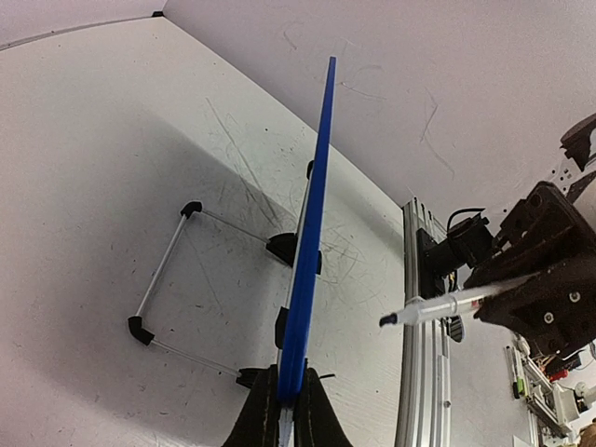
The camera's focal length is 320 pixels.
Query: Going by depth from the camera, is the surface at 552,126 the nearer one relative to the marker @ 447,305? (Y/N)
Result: N.
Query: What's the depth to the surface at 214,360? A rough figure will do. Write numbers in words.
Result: Twenty-five centimetres.
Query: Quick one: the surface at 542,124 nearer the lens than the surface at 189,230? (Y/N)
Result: N.
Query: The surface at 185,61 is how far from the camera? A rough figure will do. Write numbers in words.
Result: Fifty-one centimetres.
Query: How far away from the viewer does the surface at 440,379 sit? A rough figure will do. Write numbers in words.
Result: Forty centimetres.
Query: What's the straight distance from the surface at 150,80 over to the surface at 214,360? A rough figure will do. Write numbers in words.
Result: Forty centimetres.
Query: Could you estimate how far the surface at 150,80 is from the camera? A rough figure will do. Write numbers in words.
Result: Forty-two centimetres.
